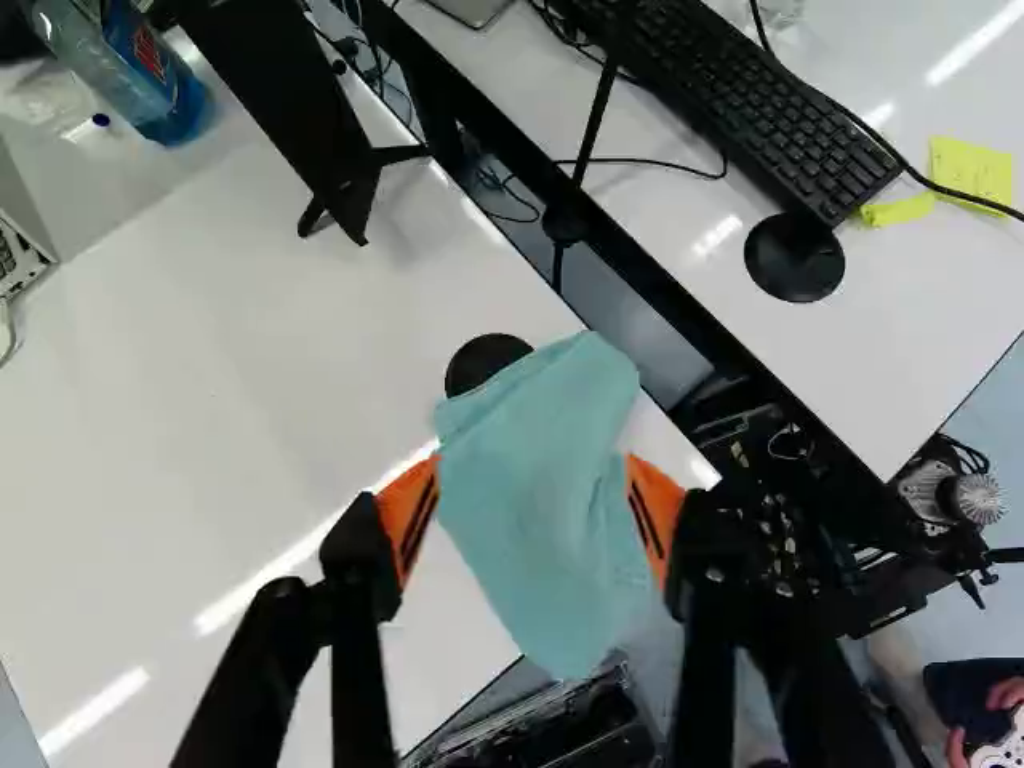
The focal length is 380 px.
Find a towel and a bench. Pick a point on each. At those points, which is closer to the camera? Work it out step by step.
Towel: at (546, 496), depth ≈ 28.7 cm
Bench: at (208, 400), depth ≈ 34.5 cm
Depths: 28.7 < 34.5
Closer: towel
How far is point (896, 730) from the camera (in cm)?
89.0
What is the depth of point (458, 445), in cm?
30.4
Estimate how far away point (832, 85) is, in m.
0.386
